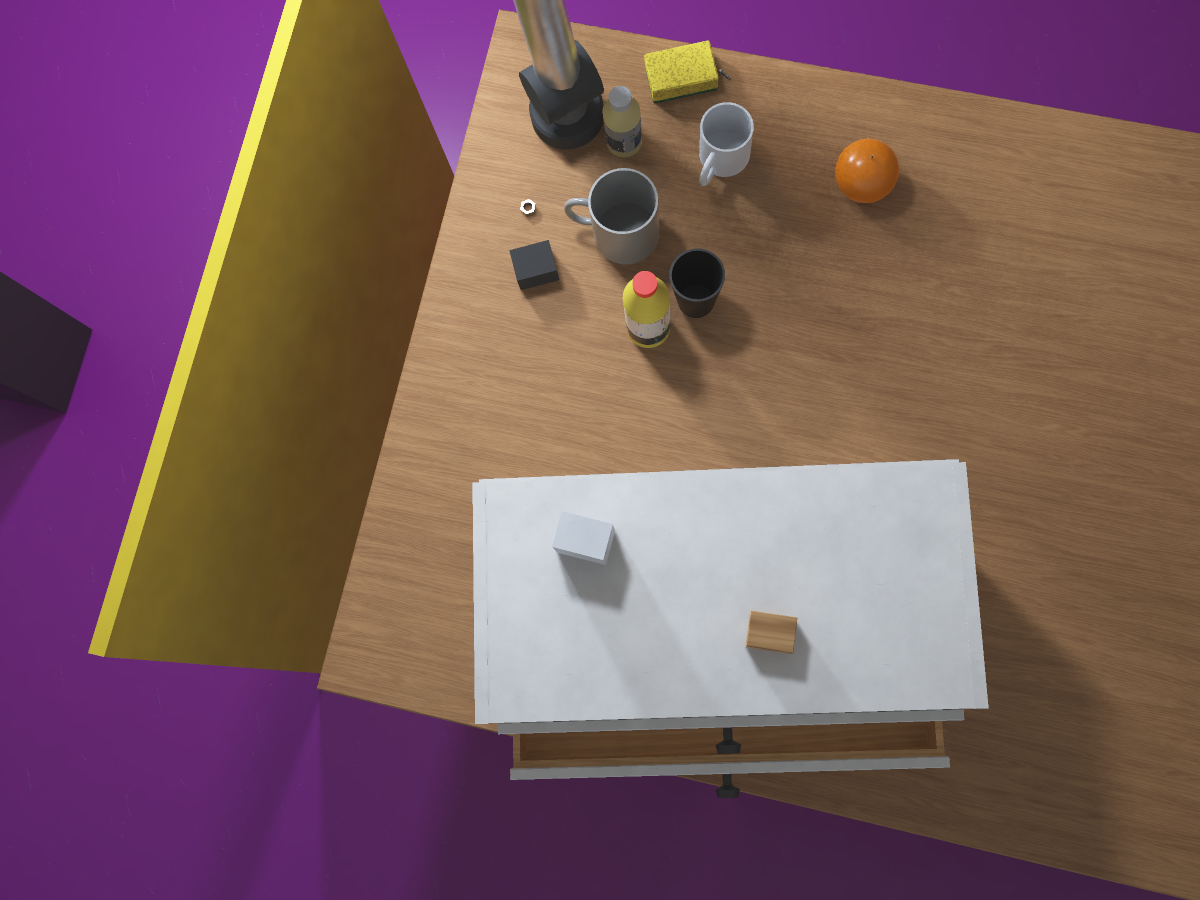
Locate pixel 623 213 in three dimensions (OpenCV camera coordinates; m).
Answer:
(0.032, -0.326, 1.699)

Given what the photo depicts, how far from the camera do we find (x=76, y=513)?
2440 mm

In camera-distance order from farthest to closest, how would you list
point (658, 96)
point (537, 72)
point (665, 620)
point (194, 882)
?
1. point (194, 882)
2. point (658, 96)
3. point (537, 72)
4. point (665, 620)

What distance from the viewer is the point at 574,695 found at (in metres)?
1.292

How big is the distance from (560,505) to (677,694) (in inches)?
9.28

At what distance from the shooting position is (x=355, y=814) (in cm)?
229.0

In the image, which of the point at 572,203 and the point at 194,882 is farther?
the point at 194,882

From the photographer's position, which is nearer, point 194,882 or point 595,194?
point 595,194

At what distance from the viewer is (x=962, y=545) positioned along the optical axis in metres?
1.297

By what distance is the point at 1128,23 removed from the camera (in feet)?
8.215

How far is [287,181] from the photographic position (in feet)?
5.454

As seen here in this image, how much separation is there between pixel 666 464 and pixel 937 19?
1.414 m

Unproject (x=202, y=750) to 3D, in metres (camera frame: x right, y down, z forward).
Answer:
(-0.752, 0.568, 2.332)

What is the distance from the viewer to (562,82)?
1592mm

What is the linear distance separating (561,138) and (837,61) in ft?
3.473

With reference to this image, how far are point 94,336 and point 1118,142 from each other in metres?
1.935

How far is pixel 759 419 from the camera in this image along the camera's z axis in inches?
64.30
